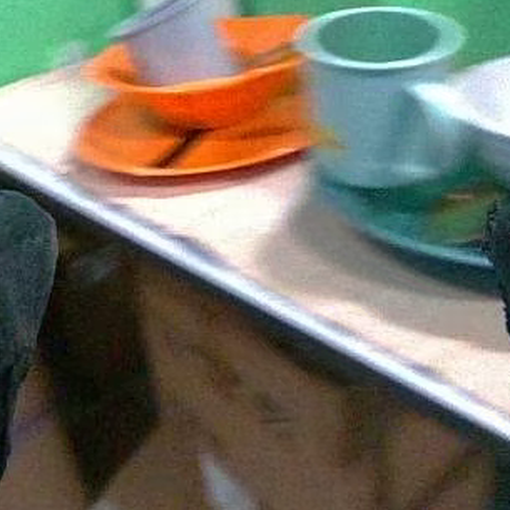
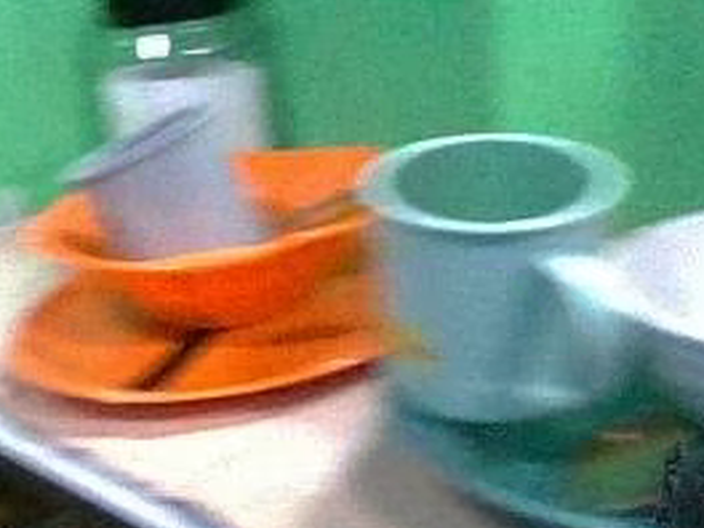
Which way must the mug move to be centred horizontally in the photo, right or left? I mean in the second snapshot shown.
left
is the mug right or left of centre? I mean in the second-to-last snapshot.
right
